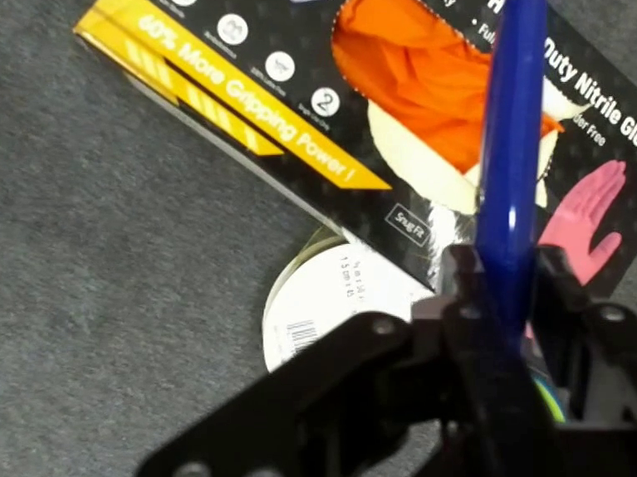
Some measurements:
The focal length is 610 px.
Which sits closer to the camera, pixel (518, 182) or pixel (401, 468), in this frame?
pixel (518, 182)
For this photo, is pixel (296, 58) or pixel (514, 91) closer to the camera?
pixel (514, 91)
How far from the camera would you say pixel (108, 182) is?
307 mm
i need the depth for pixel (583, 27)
302 mm
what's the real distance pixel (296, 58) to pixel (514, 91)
103 mm
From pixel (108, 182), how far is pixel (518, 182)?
218 mm
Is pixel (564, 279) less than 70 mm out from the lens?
nope
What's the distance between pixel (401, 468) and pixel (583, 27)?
265 mm
